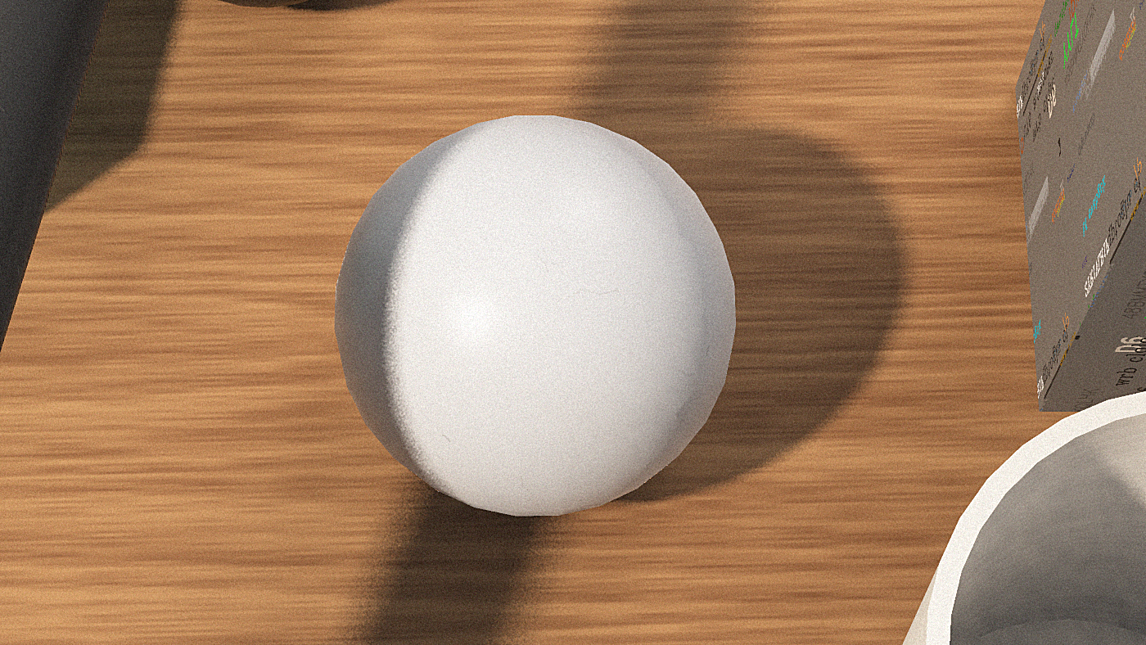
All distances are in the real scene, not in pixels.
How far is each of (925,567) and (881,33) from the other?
0.107 metres

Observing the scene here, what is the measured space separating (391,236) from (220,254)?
73 mm

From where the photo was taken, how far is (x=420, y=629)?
0.419 meters

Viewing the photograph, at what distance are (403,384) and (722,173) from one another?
9.8 centimetres

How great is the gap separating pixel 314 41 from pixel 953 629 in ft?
0.549

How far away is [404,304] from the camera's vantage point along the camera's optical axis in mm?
379

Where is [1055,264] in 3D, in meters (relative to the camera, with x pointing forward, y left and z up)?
(0.421, -0.083, 0.010)

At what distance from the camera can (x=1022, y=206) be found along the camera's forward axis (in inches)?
17.78

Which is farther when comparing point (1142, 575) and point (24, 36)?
point (1142, 575)

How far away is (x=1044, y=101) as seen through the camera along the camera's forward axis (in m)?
0.432

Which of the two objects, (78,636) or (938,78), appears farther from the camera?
(938,78)

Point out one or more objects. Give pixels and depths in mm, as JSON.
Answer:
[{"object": "ball", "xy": [534, 315], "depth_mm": 373}]

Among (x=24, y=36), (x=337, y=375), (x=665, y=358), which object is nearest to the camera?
(x=24, y=36)

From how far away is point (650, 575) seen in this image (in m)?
0.423

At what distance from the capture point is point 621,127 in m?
0.458

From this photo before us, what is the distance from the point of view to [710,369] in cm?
39.1

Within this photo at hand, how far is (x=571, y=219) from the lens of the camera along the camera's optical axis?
0.377 metres

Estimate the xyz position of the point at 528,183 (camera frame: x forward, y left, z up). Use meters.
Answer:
(0.380, 0.007, 0.022)
